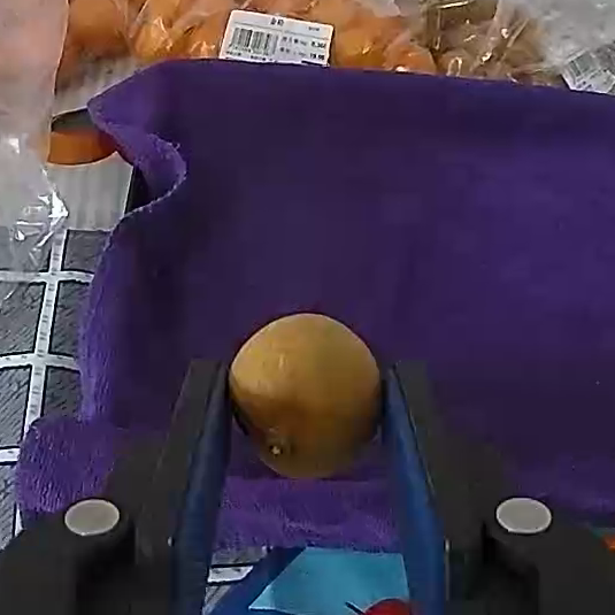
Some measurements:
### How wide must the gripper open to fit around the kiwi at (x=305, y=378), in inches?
1.0 inches

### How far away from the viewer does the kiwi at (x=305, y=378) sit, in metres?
0.110 metres

